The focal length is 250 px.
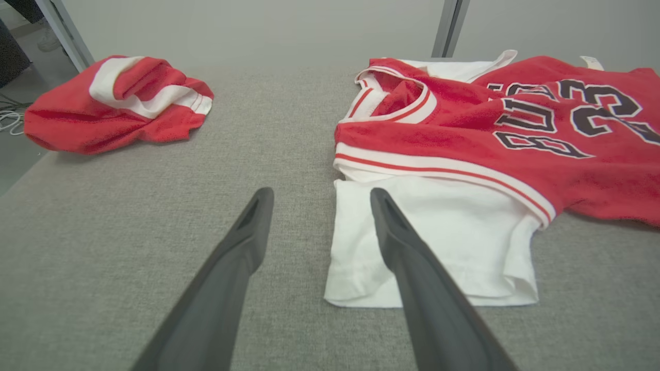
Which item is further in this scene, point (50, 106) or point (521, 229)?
point (50, 106)

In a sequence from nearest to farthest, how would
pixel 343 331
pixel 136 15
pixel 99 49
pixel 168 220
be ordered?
pixel 343 331 → pixel 168 220 → pixel 136 15 → pixel 99 49

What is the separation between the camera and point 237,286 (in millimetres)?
69

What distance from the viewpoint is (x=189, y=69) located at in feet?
1.352

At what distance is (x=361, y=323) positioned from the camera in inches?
5.25

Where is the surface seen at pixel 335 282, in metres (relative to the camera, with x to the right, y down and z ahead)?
(0.003, 0.057, 0.139)

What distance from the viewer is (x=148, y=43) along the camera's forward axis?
2.195ft

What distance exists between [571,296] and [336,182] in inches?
5.95

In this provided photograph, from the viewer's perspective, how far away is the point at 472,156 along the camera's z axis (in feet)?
0.618

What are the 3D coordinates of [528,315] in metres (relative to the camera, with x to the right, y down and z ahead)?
(0.108, 0.074, 0.133)

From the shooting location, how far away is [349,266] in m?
0.140

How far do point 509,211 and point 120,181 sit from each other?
0.296m

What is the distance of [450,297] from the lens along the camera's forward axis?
2.43 inches

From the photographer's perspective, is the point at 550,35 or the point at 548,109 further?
the point at 550,35

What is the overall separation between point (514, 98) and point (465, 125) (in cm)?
5.0

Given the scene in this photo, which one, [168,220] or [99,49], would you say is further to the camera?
[99,49]

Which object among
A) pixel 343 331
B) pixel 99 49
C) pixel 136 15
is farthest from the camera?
pixel 99 49

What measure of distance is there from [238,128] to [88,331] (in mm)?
185

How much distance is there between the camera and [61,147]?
0.705ft

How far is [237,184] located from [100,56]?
85.4cm

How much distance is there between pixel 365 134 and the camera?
0.641 feet

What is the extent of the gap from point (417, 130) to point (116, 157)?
27.2cm

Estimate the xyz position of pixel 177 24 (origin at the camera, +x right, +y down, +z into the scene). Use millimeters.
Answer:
(-398, -401, 634)
